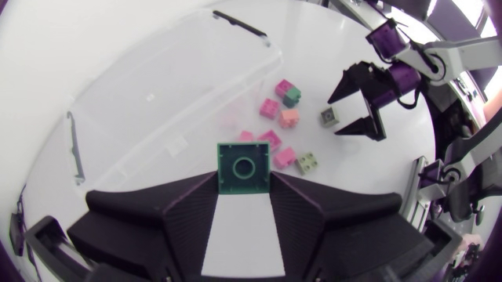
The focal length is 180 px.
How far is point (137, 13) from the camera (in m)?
0.412
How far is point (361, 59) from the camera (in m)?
0.447
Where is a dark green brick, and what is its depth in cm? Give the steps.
Position in the image: (244, 166)
Endpoints: (217, 169), (269, 167)
Span in pixels = √((269 - 217)² + (169 - 167)²) = 52 px
Physical span ≈ 3.1 cm
Distance from the camera = focal length × physical span / span in pixels = 180 × 3.1 / 52 = 10.7 cm
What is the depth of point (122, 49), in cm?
45.6
